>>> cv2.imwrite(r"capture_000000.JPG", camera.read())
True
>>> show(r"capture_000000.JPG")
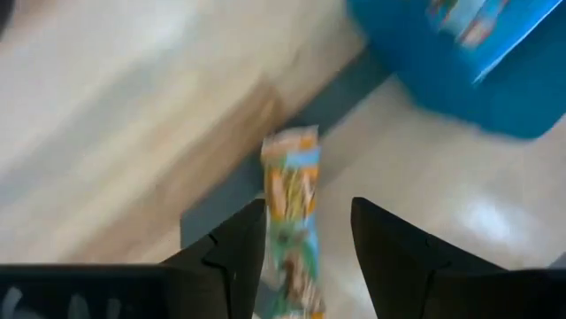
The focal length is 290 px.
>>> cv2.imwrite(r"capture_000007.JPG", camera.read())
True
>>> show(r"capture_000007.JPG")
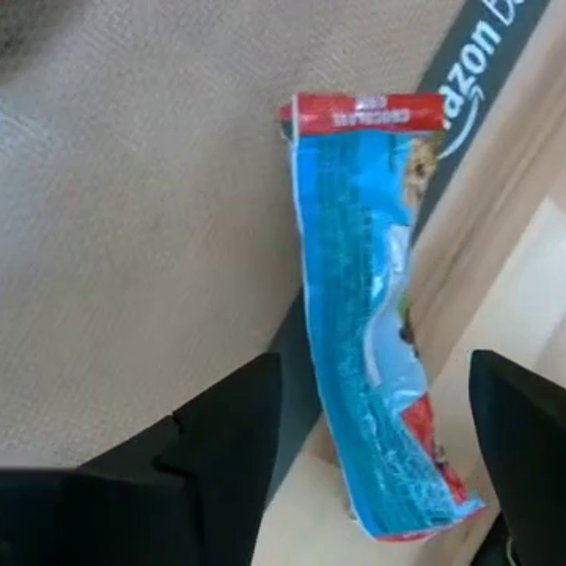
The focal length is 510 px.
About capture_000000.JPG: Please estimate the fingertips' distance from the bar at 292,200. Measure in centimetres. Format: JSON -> {"estimate_cm": 7.0}
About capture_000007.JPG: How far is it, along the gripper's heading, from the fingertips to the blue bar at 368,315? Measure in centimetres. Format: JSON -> {"estimate_cm": 2.1}
